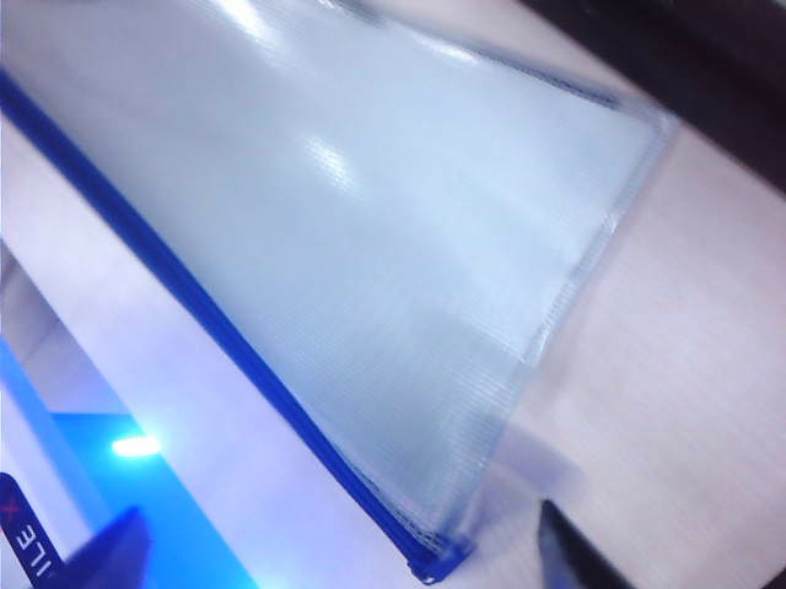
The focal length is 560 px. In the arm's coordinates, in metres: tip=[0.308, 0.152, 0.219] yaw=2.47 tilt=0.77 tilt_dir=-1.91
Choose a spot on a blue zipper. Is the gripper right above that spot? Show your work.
Blue zipper: at (430, 565)
Where the gripper would land: (502, 431)
Offset right in the picture ≈ -0.037 m
Offset up in the picture ≈ -0.065 m
Picture right, in the arm's axes = (cos(yaw), sin(yaw)) = (cos(2.47), sin(2.47)) = (-0.783, 0.622)
Picture up, in the arm's axes = (-sin(yaw), cos(yaw)) = (-0.622, -0.783)
Move = offset right × picture right + offset up × picture up = -0.037 × (-0.783, 0.622) + (-0.065) × (-0.622, -0.783) = (0.069, 0.028) m
Goal = tip + move = (0.308, 0.152) + (0.069, 0.028) = (0.377, 0.180) m
Distance to move = √(0.069² + 0.028²) = 0.074 m
Lined up (within 0.02 m)? 0.074 ≥ 0.02, so no
